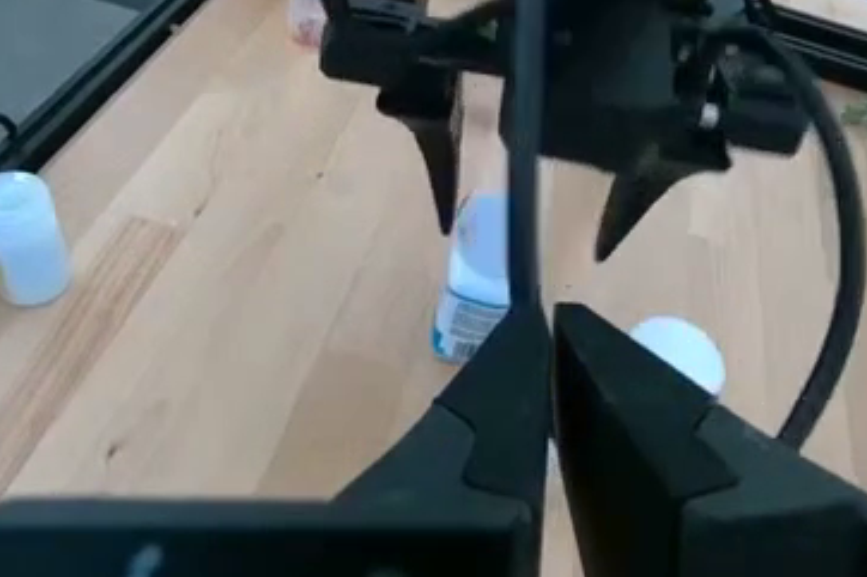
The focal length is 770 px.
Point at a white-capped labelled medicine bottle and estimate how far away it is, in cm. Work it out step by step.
Location: (22, 240)
Edges: (1, 172), (39, 303)
Size in the image = sqrt((39 - 1)^2 + (303 - 172)^2) = 136 px
Physical size: about 6.7 cm
Distance = focal length * physical size / size in the image = 770 * 6.7 / 136 = 37.9 cm
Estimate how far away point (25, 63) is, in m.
1.859
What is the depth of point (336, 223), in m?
0.452
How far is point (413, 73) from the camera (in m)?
0.285
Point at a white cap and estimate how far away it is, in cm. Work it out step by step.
Location: (693, 345)
Edges: (647, 320), (725, 376)
Size in the image = sqrt((725 - 647)^2 + (376 - 320)^2) = 96 px
Physical size: about 4.2 cm
Distance = focal length * physical size / size in the image = 770 * 4.2 / 96 = 33.7 cm
